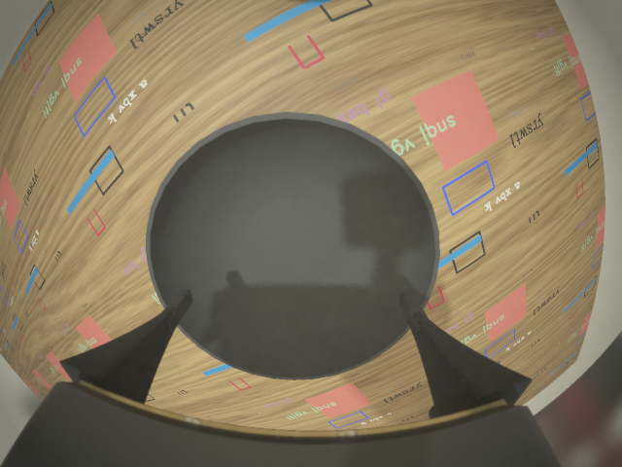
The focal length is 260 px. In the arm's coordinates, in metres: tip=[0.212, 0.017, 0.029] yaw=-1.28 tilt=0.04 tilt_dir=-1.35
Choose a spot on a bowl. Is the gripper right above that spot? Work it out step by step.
Bowl: at (293, 244)
Going straight down, the gripper lands at: (296, 249)
Error right in the image ~ -0.002 m
Error up in the image ~ 0.003 m
Image right, in the arm's axes = (cos(yaw), sin(yaw)) = (cos(-1.28), sin(-1.28)) = (0.287, -0.958)
Image up, in the arm's axes = (-sin(yaw), cos(yaw)) = (0.958, 0.287)
Move = error right * image right + error up * image up = -0.002 * (0.287, -0.958) + 0.003 * (0.958, 0.287) = (0.002, 0.003) m
Target = tip + move = (0.212, 0.017) + (0.002, 0.003) = (0.214, 0.020) m
Distance to move = sqrt(0.002**2 + 0.003**2) = 0.004 m
Lined up (within 0.02 m)? 0.004 < 0.02, so yes
